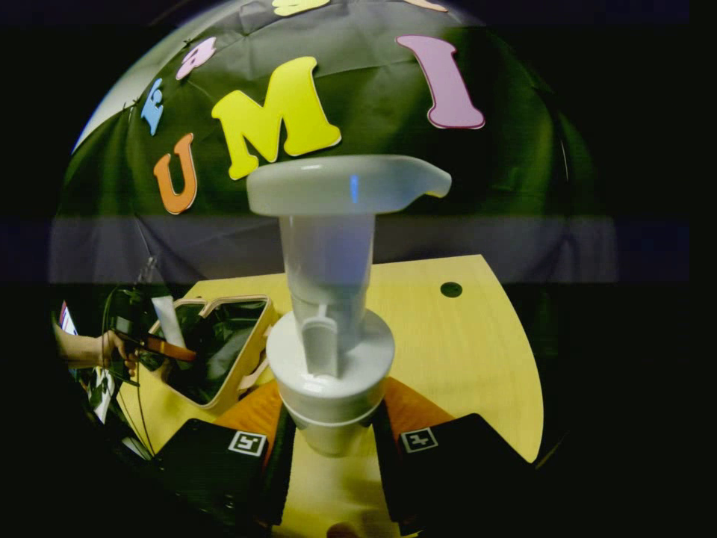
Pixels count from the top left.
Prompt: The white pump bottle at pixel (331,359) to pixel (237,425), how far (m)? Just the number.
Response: 0.060

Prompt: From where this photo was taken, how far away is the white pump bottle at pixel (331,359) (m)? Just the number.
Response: 0.069

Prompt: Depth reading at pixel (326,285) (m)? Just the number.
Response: 0.064

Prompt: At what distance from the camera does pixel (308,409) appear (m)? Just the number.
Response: 0.074

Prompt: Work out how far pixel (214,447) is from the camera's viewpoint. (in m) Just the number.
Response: 0.052

